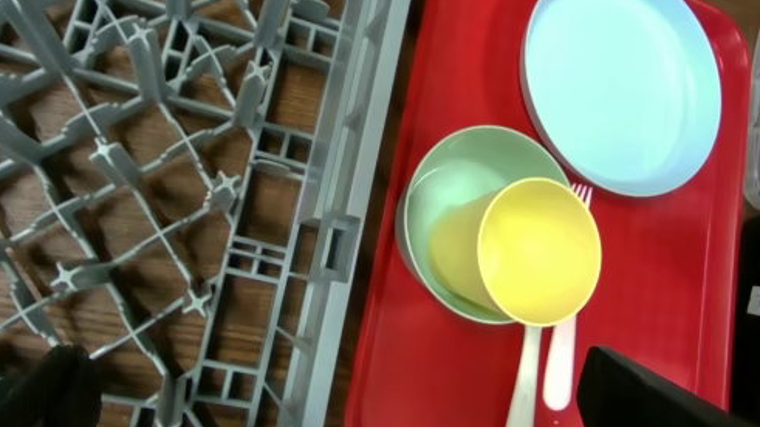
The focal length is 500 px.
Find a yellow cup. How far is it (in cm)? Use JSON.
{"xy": [516, 242], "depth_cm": 32.0}
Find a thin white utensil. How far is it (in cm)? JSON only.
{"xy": [558, 384], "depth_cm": 34.5}
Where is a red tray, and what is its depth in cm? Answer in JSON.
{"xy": [437, 361], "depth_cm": 33.2}
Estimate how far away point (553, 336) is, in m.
0.349
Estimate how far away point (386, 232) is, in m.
0.324
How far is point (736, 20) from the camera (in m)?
0.448
